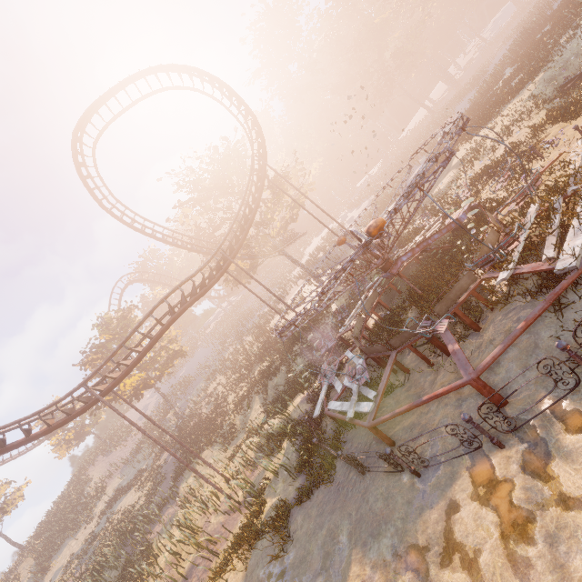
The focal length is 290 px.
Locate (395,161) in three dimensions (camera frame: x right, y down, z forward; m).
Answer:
(19.50, -24.27, 54.50)

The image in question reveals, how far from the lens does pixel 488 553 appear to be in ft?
14.9

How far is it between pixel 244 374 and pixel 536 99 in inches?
1232

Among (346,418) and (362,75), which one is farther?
(362,75)

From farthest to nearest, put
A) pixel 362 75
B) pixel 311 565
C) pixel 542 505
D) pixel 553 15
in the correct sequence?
pixel 362 75, pixel 553 15, pixel 311 565, pixel 542 505

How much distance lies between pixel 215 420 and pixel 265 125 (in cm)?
5661

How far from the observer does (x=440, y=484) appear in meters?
6.01

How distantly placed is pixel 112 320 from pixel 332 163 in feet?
191

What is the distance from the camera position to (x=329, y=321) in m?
22.0

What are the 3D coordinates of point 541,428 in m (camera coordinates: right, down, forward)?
(4.40, 2.42, 5.11)

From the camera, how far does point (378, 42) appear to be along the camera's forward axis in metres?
51.6

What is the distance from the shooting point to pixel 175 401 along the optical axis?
151ft

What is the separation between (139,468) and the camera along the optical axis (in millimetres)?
35406

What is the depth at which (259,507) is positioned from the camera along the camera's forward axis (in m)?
11.4

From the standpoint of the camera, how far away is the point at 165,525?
787 inches

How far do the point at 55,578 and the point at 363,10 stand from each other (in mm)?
88722

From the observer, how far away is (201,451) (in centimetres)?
2502

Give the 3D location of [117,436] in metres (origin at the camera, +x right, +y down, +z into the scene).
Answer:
(-30.55, 25.74, 51.31)

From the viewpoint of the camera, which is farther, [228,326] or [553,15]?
[228,326]

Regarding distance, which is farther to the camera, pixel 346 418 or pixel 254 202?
pixel 254 202

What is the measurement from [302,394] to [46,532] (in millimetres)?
50005

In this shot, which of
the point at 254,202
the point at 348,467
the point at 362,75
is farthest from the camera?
the point at 362,75

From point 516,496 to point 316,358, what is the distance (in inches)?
581
